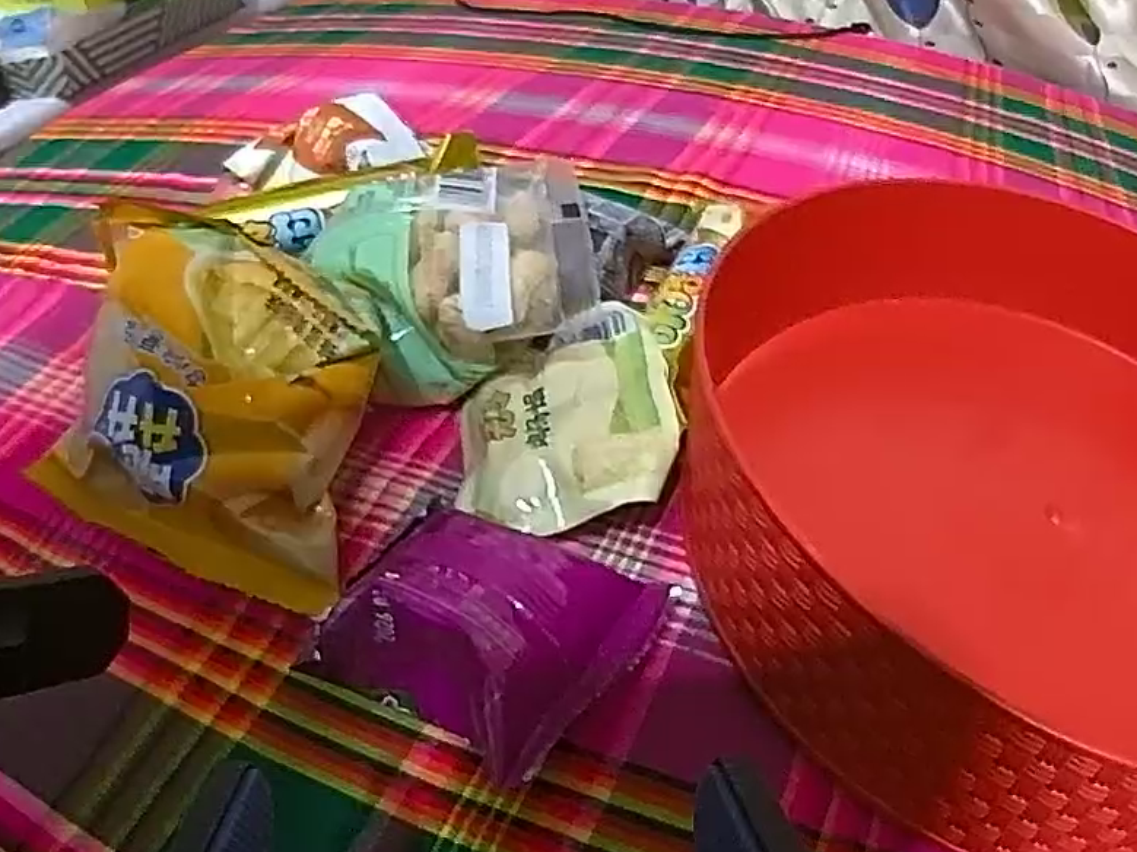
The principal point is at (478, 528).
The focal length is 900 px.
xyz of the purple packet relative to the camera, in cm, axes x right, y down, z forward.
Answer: 0.3, 1.7, 17.1
